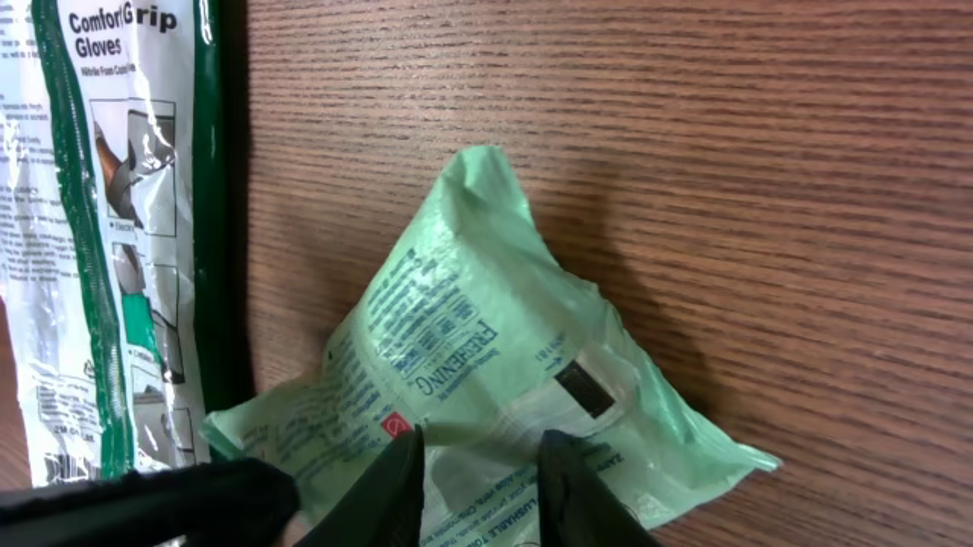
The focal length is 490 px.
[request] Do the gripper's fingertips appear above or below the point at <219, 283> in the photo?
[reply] below
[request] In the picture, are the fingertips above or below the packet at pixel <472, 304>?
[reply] below
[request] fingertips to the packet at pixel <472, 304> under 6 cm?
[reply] yes
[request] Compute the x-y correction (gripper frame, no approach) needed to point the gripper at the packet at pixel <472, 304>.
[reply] 0.2 cm left, then 2.9 cm up
